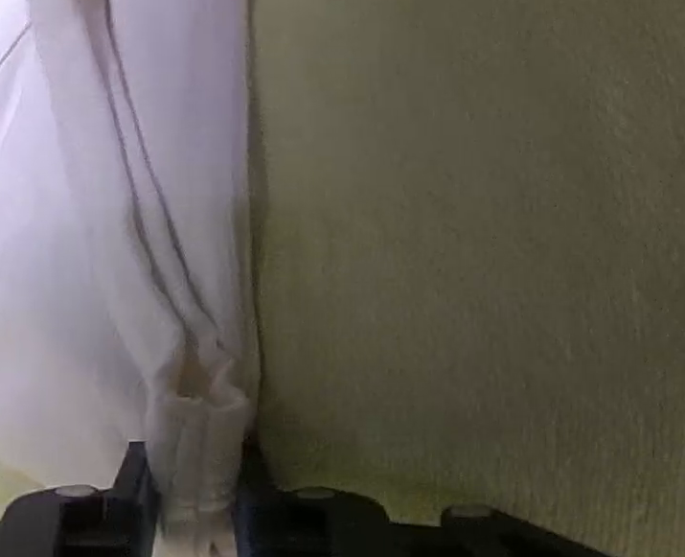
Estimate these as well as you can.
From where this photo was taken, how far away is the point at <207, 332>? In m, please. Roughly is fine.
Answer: It's about 0.13 metres away.
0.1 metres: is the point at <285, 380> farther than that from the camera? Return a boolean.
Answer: true
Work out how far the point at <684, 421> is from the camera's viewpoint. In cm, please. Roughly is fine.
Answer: Approximately 8 centimetres.
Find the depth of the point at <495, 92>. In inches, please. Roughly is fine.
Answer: Estimated at 4 inches.
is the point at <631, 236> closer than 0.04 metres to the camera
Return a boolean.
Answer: false
